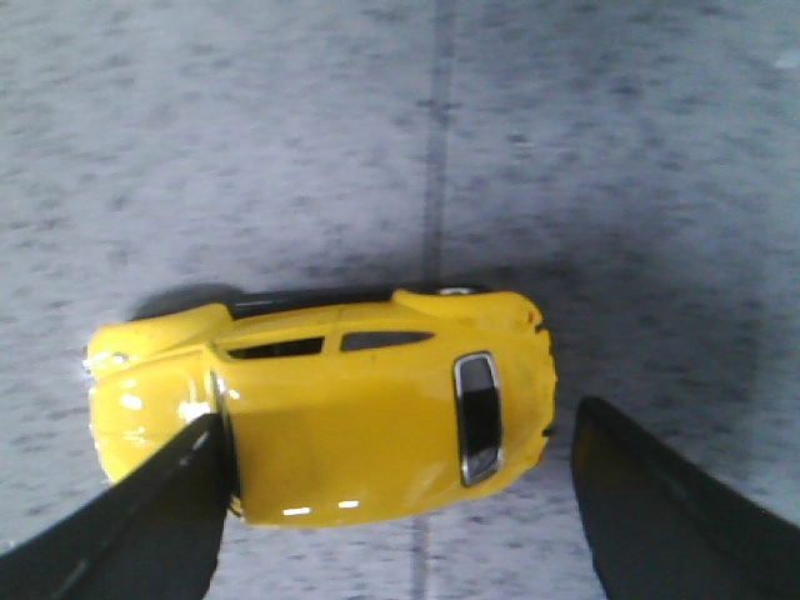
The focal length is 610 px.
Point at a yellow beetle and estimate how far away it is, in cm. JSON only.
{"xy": [393, 403], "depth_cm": 10.9}
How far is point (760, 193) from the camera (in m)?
0.146
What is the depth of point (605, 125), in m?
0.145
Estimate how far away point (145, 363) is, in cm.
12.0
